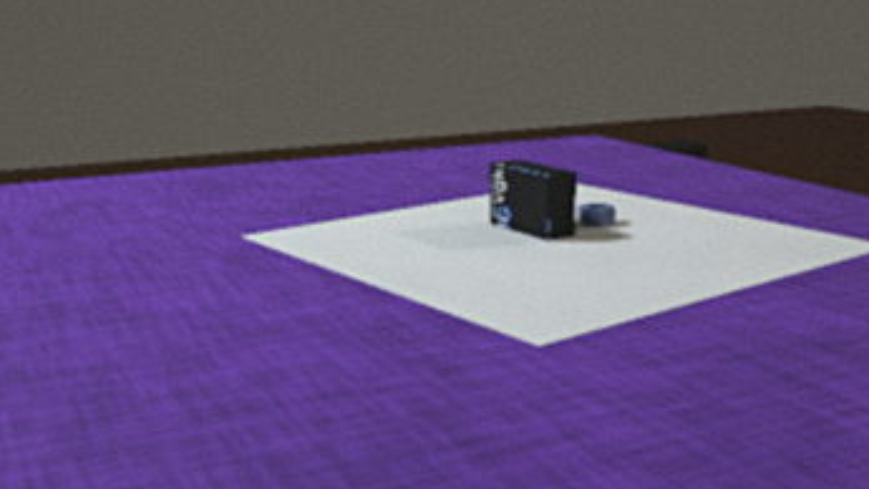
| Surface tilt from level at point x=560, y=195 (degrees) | 90 |
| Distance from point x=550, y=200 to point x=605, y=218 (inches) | 2.0 |
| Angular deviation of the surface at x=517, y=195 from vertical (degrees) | 0 |
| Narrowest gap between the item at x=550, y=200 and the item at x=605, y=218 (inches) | 0.8 |
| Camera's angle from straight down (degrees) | 76 |
